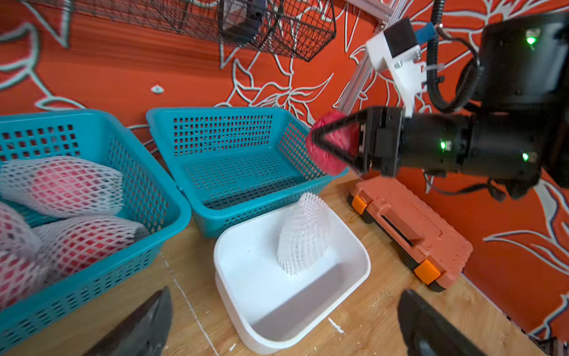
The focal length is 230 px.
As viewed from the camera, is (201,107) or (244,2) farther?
(201,107)

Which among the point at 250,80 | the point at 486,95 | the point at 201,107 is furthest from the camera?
the point at 250,80

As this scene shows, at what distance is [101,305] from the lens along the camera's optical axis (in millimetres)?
279

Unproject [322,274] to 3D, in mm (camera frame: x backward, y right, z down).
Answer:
(-412, 69, 161)

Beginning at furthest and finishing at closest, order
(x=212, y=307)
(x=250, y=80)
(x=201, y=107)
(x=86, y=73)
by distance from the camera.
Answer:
(x=250, y=80) > (x=201, y=107) > (x=86, y=73) > (x=212, y=307)

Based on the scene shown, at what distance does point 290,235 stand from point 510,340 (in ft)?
1.606

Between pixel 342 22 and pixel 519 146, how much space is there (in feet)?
1.752

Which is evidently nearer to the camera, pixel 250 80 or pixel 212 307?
pixel 212 307

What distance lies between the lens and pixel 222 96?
512mm

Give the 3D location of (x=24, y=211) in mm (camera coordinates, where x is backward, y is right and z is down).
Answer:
(-322, -363, 44)

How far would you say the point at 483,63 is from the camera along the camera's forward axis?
17.7 cm

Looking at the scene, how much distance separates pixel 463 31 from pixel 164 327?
761mm

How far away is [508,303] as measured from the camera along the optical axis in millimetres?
557

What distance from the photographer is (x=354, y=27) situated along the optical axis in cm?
61.8

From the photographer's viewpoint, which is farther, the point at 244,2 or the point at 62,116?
the point at 62,116

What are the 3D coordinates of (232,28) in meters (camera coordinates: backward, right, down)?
(-0.305, -0.071, -0.190)

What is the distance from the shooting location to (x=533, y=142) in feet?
0.590

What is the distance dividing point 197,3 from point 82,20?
0.536ft

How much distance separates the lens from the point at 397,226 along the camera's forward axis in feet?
1.751

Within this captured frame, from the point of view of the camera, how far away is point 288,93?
0.624m

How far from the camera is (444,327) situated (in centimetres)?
7.3

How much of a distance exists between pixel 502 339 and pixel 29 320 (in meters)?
0.715

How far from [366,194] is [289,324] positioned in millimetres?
333
